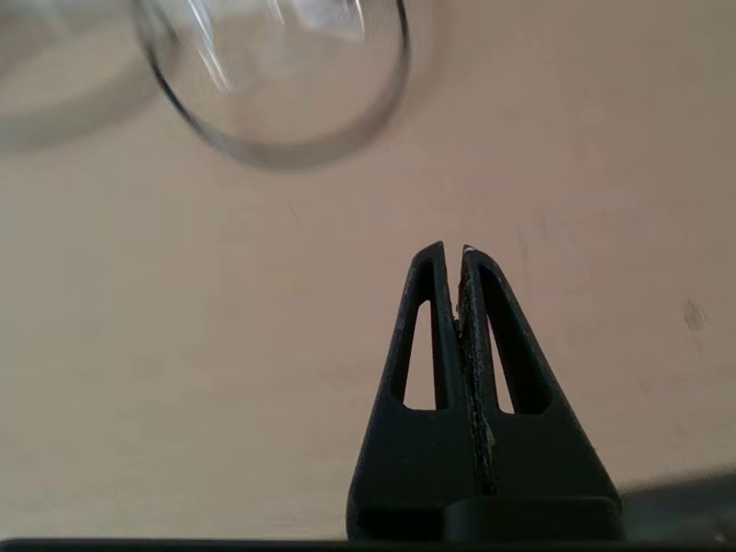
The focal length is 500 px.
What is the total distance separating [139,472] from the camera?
25.9cm

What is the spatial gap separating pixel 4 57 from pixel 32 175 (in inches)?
6.80

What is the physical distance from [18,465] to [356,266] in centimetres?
20.7

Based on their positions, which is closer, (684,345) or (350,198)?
(684,345)

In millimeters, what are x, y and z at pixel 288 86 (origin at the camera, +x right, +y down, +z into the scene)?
(-57, -138, 368)

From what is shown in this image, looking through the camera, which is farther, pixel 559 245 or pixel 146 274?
pixel 146 274

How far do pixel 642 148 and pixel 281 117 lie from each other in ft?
0.79

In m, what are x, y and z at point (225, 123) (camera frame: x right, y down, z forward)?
(-0.100, -0.109, 0.362)

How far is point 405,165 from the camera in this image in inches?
12.37

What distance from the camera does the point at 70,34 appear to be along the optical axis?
1.529 ft

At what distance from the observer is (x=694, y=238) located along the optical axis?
0.25m

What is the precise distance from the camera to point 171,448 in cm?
26.2

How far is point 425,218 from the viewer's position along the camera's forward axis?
0.29 meters

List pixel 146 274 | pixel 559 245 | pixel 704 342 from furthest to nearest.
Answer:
pixel 146 274 > pixel 559 245 > pixel 704 342

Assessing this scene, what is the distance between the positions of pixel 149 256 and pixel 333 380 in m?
0.15

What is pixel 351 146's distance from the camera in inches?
12.99

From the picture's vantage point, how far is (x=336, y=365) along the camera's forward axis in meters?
0.26
